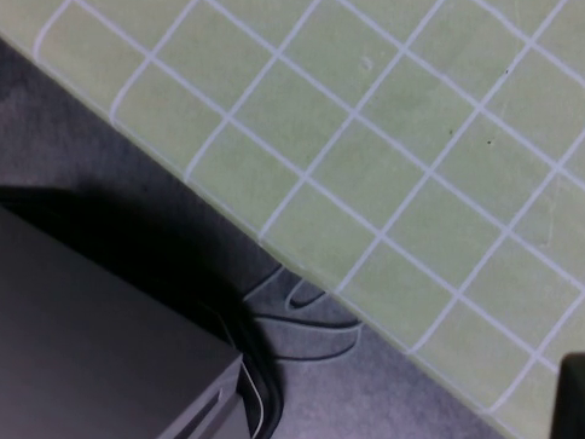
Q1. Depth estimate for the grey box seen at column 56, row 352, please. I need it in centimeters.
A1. 73.4

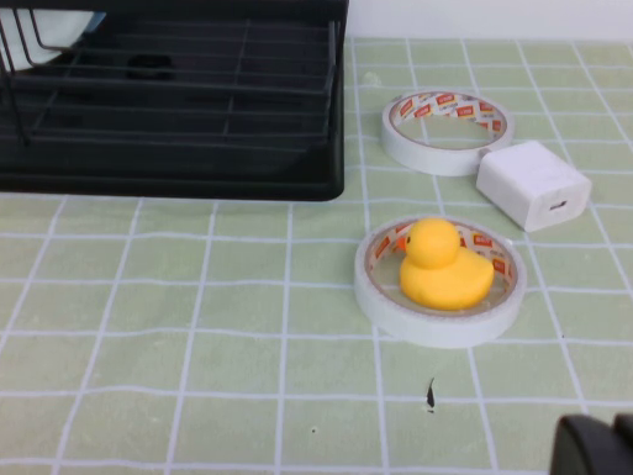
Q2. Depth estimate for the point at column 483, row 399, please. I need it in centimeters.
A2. 36.8

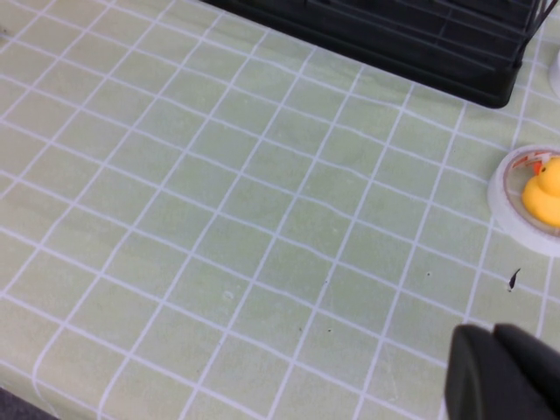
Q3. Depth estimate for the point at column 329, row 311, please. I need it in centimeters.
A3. 36.9

